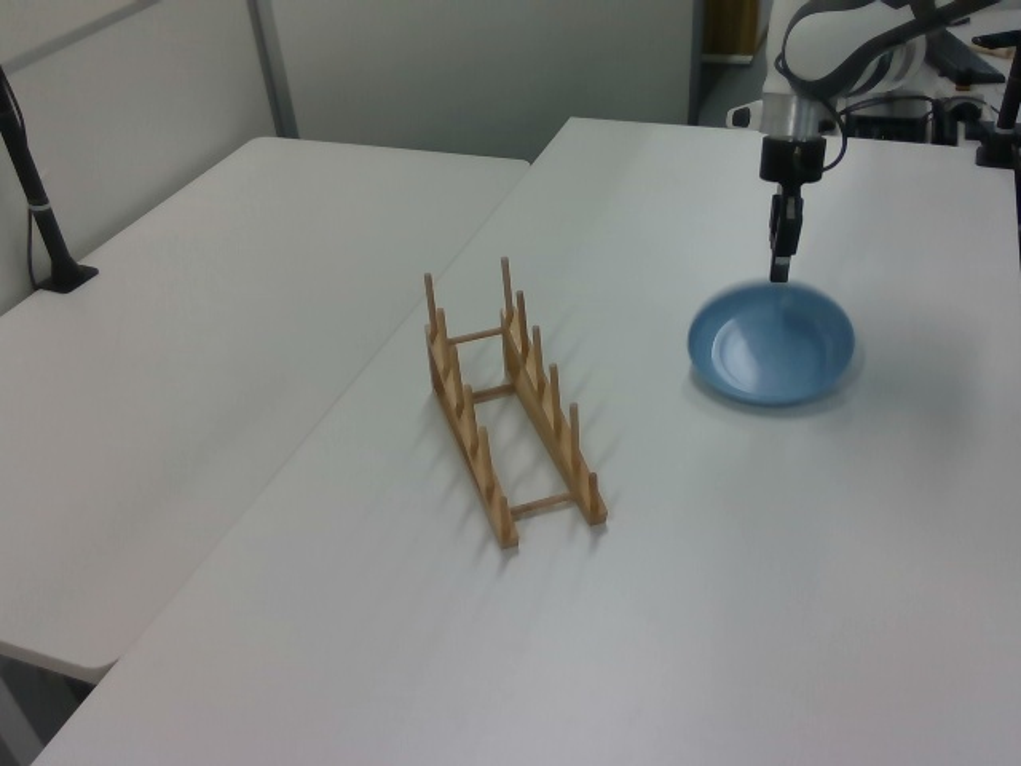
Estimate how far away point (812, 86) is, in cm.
102.4
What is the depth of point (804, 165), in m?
1.161
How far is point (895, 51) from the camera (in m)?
1.030
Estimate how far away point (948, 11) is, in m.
0.923
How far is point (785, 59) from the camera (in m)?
1.035
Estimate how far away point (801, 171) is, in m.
1.164
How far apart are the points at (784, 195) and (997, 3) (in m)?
0.321
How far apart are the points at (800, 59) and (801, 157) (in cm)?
16.5
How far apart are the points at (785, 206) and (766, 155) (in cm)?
6.7
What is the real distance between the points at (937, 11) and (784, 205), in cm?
29.5
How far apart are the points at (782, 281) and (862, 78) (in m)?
0.290
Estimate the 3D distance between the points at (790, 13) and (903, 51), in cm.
13.8
